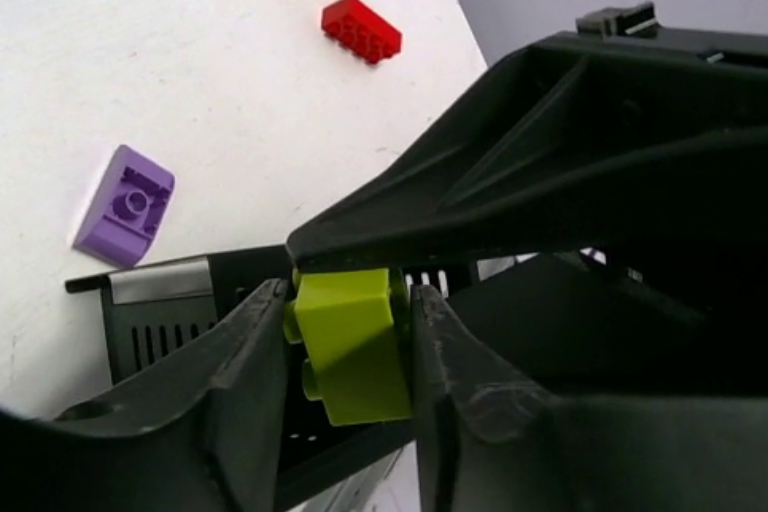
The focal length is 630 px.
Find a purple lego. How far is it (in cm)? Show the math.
Position in the image: (118, 229)
Opposite edges: (105, 259), (149, 161)
Apparent span = √((149 - 105)² + (259 - 161)²) = 107 px
Physical span ≈ 5.8 cm
Depth = focal length × physical span / apparent span = 630 × 5.8 / 107 = 34.1 cm
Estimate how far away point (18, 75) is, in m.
0.32
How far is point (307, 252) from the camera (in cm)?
13.7
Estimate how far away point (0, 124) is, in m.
0.31
